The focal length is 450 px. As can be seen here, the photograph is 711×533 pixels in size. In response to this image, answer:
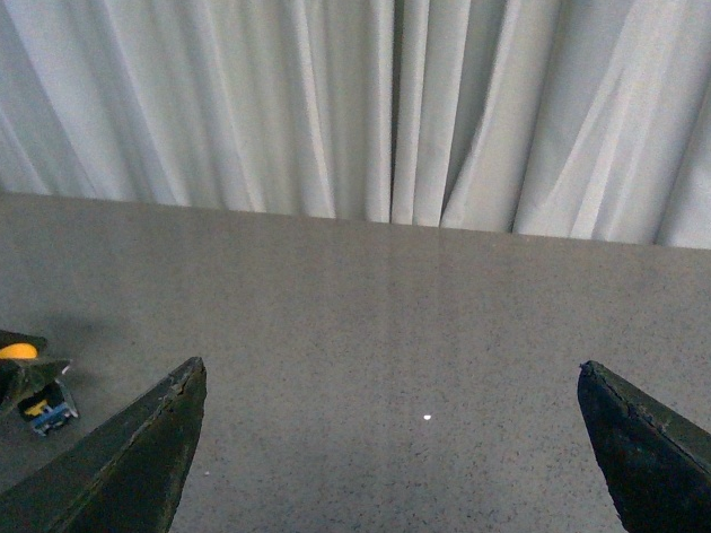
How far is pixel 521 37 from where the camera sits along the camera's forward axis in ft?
1.660

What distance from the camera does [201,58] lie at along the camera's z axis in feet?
2.017

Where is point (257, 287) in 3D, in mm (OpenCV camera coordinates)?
(-119, 26, 548)

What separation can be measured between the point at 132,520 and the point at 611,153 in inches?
23.73

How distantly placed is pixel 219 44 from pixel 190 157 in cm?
19.7

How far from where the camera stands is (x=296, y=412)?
0.384 metres

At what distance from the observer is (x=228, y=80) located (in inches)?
24.67

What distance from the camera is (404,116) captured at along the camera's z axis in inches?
22.87

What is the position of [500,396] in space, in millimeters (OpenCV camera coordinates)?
(128, 115, 393)

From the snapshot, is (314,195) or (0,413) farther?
(314,195)

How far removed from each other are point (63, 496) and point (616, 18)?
56.9 cm

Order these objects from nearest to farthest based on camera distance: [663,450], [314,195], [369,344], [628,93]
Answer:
1. [663,450]
2. [369,344]
3. [628,93]
4. [314,195]

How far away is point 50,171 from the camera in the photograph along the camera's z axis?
0.790 m

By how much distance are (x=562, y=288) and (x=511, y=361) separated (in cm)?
15.2

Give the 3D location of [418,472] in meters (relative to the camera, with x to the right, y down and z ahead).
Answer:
(0.047, 0.155, 0.334)

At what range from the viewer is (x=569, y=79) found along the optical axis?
0.503m

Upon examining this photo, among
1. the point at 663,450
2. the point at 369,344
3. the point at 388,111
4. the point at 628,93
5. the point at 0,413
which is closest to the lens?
the point at 663,450

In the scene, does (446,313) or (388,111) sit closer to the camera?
(446,313)

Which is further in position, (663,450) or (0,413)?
(0,413)

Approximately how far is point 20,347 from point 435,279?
1.370 ft

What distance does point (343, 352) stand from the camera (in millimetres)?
446

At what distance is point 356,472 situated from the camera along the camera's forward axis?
1.100 feet

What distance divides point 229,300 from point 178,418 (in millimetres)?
454
